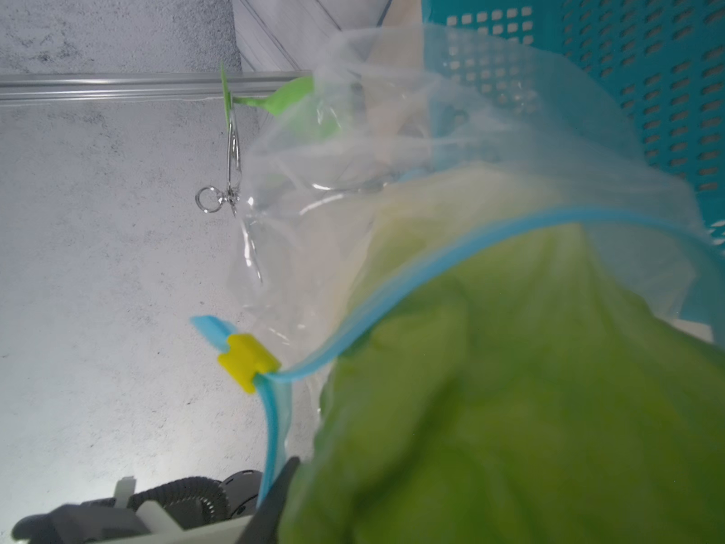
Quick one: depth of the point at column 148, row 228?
approx. 635mm
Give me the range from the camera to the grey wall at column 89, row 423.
approx. 600mm
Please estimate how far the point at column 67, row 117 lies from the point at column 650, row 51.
approx. 857mm
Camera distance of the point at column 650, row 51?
approx. 213mm
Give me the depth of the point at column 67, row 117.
approx. 592mm
